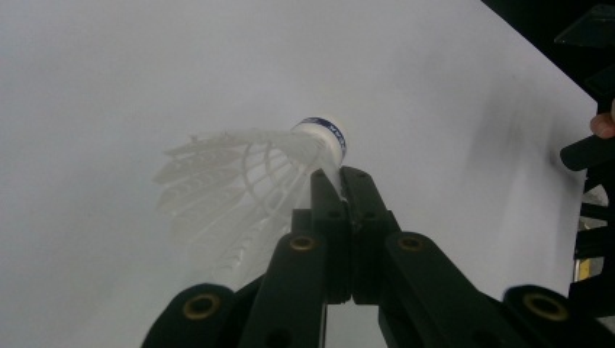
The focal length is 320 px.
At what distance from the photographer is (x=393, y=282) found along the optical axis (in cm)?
6.6

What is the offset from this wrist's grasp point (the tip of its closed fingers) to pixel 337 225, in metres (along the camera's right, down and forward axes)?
(-0.002, 0.006, -0.031)

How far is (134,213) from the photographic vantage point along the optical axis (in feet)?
0.501

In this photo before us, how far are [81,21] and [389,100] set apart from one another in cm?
20.9

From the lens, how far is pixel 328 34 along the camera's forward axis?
252 millimetres

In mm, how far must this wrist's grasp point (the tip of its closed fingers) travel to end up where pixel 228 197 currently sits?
74

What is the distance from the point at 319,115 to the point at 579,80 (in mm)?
357

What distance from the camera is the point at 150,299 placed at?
141mm

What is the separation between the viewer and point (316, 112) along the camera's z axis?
217mm

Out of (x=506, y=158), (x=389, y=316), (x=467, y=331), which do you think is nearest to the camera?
(x=467, y=331)

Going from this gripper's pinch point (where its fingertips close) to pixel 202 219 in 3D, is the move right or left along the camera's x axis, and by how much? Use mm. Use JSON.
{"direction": "left", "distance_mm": 63}

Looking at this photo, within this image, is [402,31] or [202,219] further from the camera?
[402,31]

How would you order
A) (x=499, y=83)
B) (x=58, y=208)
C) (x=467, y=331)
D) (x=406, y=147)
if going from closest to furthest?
(x=467, y=331)
(x=58, y=208)
(x=406, y=147)
(x=499, y=83)

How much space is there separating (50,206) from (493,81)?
358mm

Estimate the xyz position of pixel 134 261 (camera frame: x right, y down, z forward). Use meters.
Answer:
(-0.081, 0.041, 0.145)

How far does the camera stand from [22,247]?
132 mm

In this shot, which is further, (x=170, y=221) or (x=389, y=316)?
(x=170, y=221)

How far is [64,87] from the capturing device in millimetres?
164

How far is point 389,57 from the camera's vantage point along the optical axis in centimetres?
26.8

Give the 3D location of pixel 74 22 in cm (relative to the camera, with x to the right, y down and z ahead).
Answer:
(-13.4, -8.7, 17.9)

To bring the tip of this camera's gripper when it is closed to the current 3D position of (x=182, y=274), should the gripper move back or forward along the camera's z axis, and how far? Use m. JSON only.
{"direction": "forward", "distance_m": 0.036}

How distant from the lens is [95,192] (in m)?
0.150

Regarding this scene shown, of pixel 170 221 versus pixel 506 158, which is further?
pixel 506 158

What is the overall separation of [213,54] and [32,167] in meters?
0.117

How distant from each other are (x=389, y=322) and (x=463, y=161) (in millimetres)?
213

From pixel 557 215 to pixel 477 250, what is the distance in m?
0.103

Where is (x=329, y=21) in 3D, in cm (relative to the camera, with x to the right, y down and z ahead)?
(1.8, -12.6, 25.9)
